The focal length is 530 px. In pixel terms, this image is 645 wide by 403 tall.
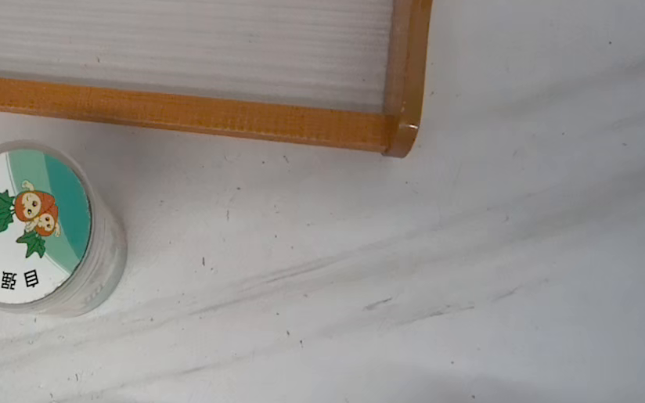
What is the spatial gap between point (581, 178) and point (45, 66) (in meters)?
0.342

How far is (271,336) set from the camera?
0.326m

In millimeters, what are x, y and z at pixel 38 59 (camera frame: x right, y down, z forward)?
(-194, -96, 336)

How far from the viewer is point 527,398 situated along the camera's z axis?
1.132 feet

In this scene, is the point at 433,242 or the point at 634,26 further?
the point at 634,26

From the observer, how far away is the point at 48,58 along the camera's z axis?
338 millimetres

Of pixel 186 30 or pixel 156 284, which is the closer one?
pixel 156 284

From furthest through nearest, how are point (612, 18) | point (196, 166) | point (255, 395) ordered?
point (612, 18) > point (196, 166) > point (255, 395)

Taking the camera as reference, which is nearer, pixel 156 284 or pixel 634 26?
pixel 156 284

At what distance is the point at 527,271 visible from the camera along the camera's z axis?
0.362m

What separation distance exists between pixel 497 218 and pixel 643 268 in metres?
0.079

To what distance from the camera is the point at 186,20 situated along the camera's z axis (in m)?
0.361

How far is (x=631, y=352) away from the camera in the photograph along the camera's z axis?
14.23 inches

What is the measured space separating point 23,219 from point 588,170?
1.074 ft

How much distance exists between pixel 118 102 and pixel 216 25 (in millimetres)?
85

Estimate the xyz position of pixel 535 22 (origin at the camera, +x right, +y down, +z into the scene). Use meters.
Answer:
(0.120, -0.101, 0.399)

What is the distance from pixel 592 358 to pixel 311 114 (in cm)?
20.2

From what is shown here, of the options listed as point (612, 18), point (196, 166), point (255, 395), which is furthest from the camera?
point (612, 18)

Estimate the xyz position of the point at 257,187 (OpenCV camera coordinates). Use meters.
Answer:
(-0.043, -0.009, 0.345)

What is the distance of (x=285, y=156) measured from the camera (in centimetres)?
35.3

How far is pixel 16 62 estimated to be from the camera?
1.092ft

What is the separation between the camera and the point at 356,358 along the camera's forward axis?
1.091 ft

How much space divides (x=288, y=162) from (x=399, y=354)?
0.127 m
